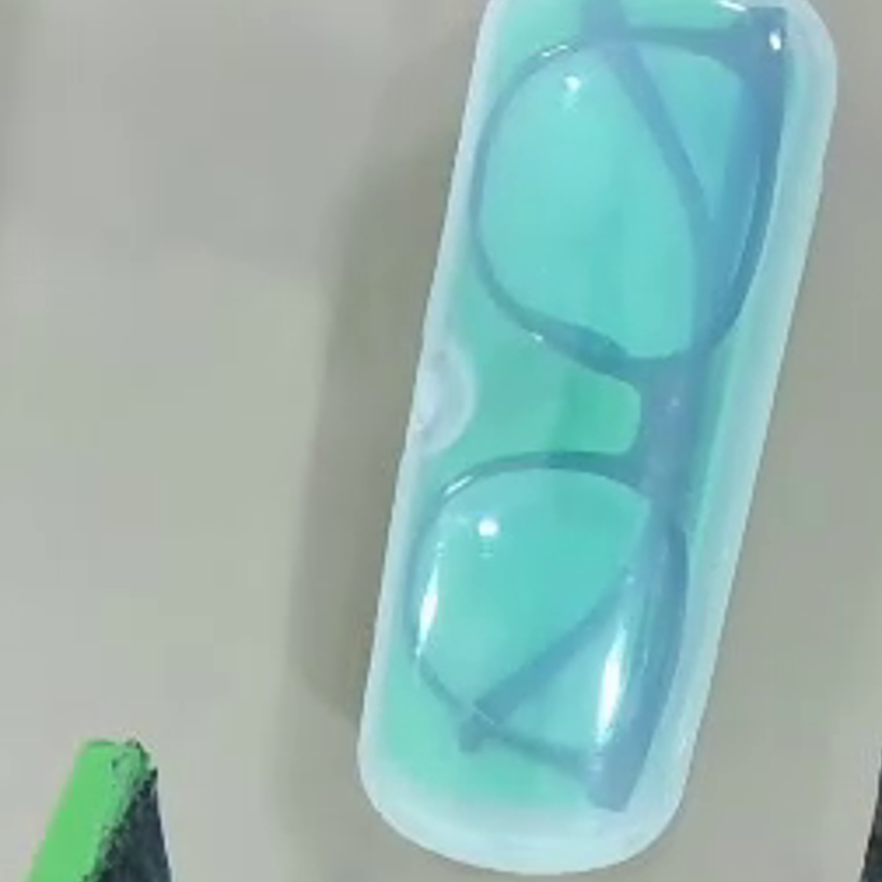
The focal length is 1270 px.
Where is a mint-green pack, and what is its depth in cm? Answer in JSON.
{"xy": [656, 85], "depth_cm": 20.3}
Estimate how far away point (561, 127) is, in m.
0.205
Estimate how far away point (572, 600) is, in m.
0.220
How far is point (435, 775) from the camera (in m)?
0.228
